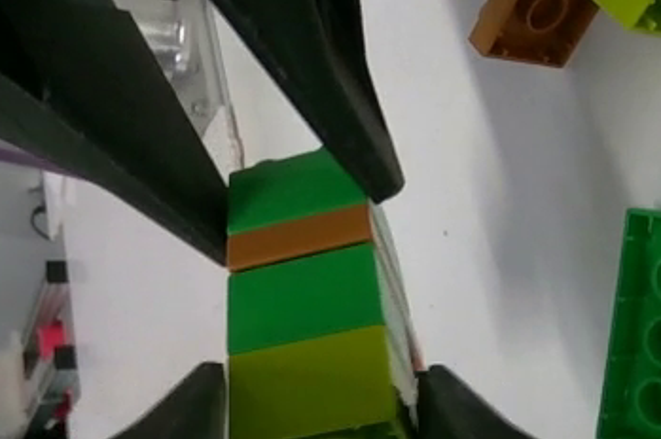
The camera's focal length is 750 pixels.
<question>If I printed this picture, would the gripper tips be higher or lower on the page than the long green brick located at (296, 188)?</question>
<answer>Lower.</answer>
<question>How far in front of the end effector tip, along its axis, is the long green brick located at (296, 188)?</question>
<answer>4.1 cm.</answer>
